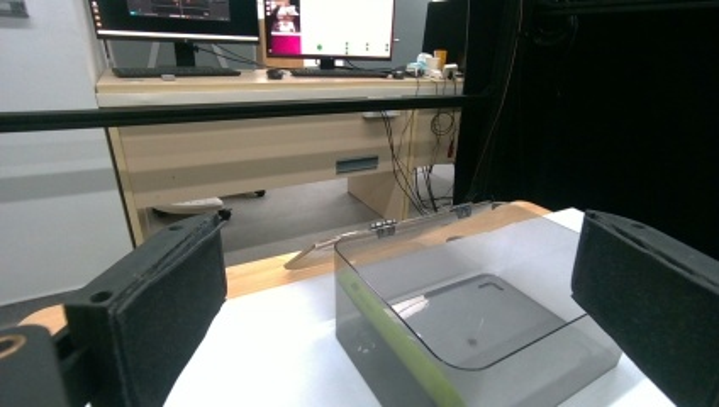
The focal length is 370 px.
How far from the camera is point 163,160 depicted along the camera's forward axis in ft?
4.20

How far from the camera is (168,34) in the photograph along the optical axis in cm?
147.3

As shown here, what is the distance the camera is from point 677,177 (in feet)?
3.74

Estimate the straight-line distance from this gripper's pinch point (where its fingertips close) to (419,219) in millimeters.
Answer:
267

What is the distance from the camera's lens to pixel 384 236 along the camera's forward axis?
14.06 inches

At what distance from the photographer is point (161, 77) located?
1312 mm

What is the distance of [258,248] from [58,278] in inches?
28.63

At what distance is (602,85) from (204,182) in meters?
1.49

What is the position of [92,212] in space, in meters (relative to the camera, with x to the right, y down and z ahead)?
(-0.881, 0.034, 1.204)

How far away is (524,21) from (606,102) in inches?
16.13

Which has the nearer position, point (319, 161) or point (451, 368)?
point (451, 368)

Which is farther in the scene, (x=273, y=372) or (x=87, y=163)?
(x=87, y=163)

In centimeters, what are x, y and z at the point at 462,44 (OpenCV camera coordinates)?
(51.7, -78.9, 182.9)

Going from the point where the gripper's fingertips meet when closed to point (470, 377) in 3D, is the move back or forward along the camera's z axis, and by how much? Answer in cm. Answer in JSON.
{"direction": "forward", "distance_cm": 9.0}

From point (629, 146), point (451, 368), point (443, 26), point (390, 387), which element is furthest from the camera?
point (443, 26)

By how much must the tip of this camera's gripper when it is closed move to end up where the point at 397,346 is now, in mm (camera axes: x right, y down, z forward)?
(15, 89, 131)

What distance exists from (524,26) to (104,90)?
1420 millimetres

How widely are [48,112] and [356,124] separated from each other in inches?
40.42

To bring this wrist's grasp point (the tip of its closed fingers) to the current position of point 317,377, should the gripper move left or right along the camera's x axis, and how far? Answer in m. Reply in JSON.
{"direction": "left", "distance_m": 0.045}

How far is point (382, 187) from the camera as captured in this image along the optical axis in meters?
2.00

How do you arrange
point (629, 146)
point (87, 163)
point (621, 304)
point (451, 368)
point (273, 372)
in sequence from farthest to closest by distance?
point (629, 146) → point (87, 163) → point (273, 372) → point (451, 368) → point (621, 304)

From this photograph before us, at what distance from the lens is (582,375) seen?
29.6 cm

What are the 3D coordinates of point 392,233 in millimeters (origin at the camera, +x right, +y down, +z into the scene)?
(33, 30, 360)

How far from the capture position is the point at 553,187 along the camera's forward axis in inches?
60.32

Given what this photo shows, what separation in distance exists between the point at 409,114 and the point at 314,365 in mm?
1480

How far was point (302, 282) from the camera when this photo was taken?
432mm
